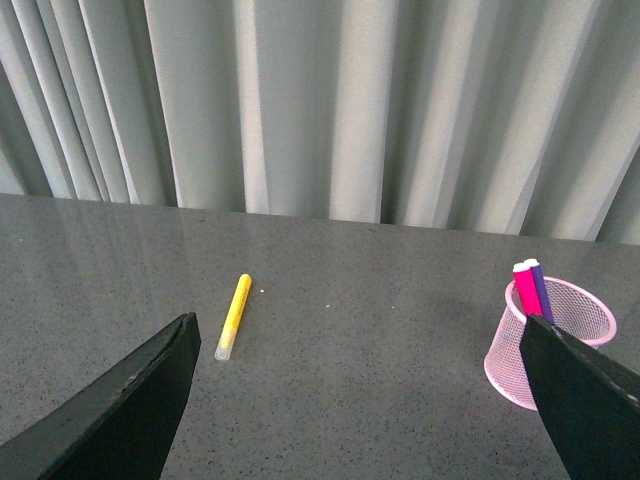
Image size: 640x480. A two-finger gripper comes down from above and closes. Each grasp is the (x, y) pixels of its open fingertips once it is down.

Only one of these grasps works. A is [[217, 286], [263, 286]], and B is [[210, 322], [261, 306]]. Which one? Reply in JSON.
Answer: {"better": "B", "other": "off_balance"}

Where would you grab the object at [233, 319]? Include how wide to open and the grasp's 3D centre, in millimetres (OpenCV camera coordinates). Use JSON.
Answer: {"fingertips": [[221, 313], [252, 315]], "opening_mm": 36, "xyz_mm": [-97, 80, 467]}

